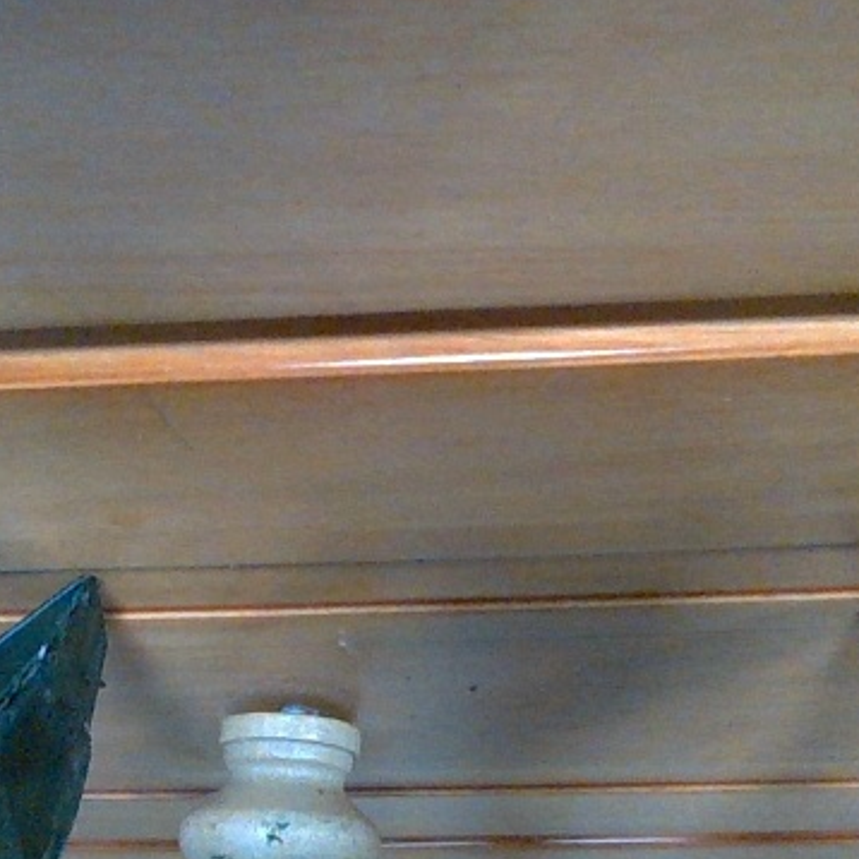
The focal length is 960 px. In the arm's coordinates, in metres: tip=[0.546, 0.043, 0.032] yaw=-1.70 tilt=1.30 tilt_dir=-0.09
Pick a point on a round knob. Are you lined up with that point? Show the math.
Round knob: pixel (279, 814)
Spot straight below the gripper: (471, 595)
Offset right in the picture ≈ -0.025 m
Offset up in the picture ≈ -0.012 m
Picture right, in the arm's axes = (cos(yaw), sin(yaw)) = (cos(-1.70), sin(-1.70)) = (-0.129, -0.992)
Picture up, in the arm's axes = (-sin(yaw), cos(yaw)) = (0.992, -0.129)
Move = offset right × picture right + offset up × picture up = -0.025 × (-0.129, -0.992) + (-0.012) × (0.992, -0.129) = (-0.009, 0.026) m
New position = tip + move = (0.546, 0.043) + (-0.009, 0.026) = (0.537, 0.069) m
Distance to move = √((-0.009)² + 0.026²) = 0.028 m
Lined up (within 0.02 m)? 0.028 ≥ 0.02, so no
